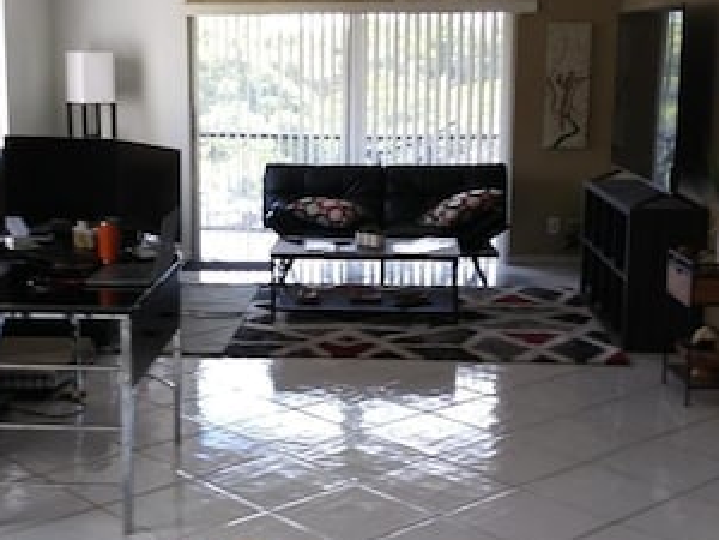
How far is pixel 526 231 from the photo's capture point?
886cm

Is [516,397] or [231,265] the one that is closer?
[516,397]

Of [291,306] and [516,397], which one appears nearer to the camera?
[516,397]

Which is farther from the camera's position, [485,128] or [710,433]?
[485,128]

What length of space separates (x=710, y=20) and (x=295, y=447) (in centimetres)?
322

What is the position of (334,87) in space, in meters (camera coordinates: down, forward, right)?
(-1.42, 8.85, -0.20)

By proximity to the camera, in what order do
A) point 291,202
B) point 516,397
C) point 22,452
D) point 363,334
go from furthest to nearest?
point 291,202
point 363,334
point 516,397
point 22,452

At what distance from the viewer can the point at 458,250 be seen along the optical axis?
23.1ft

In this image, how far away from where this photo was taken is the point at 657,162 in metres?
6.31

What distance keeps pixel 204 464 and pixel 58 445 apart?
27.0 inches

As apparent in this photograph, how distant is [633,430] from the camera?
4986 millimetres

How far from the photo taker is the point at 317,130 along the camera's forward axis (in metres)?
8.91

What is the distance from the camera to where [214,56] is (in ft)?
29.0

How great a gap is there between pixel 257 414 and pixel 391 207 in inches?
136

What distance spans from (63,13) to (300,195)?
2424mm

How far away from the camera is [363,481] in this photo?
4329mm

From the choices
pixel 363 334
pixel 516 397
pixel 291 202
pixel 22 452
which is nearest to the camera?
pixel 22 452

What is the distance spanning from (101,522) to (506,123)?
18.5ft

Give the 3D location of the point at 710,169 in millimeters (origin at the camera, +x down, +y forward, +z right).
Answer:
(-519, 5955, 1796)

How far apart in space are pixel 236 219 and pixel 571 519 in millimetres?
5597

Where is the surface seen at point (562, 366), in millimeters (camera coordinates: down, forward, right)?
(493, 5963, 1040)

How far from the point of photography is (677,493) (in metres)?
4.29

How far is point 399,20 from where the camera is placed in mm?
8694
